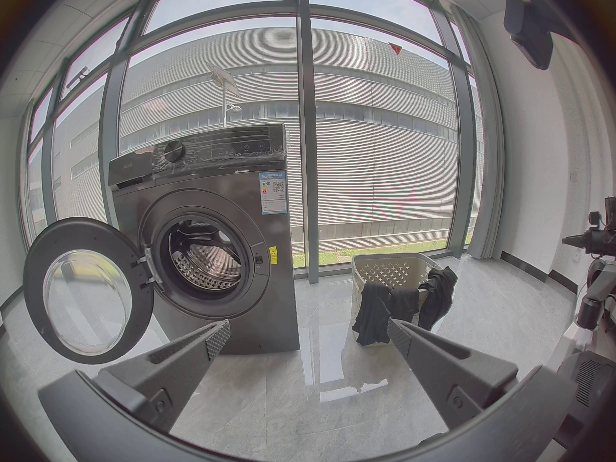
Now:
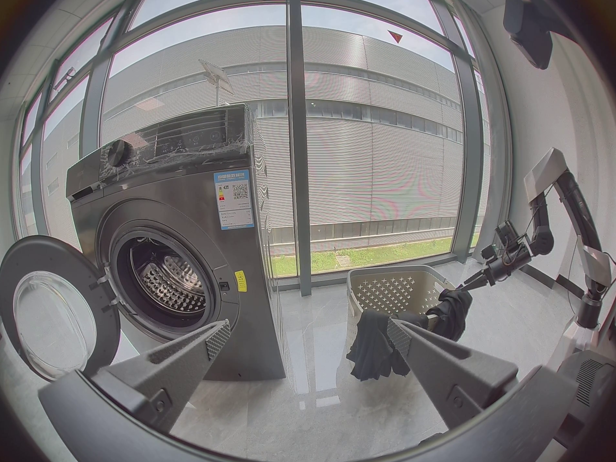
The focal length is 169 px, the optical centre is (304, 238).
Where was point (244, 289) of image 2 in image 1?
[275, 261]
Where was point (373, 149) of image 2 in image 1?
[374, 154]
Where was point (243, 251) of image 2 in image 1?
[277, 231]
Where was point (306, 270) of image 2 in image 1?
[314, 261]
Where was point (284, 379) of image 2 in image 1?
[299, 351]
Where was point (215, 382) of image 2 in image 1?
[235, 356]
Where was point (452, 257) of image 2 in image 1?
[448, 252]
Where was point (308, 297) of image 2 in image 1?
[315, 285]
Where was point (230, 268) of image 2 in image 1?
[266, 245]
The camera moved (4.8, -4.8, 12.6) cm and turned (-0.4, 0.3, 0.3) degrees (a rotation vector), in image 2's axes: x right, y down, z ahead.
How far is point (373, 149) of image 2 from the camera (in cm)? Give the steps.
Same point in image 1: (374, 154)
Lens distortion: too large to triangulate
Depth by eye ≈ 92.5 cm
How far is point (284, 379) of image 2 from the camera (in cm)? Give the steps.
Same point in image 1: (299, 351)
Lens distortion: too large to triangulate
Depth by eye ≈ 52.6 cm
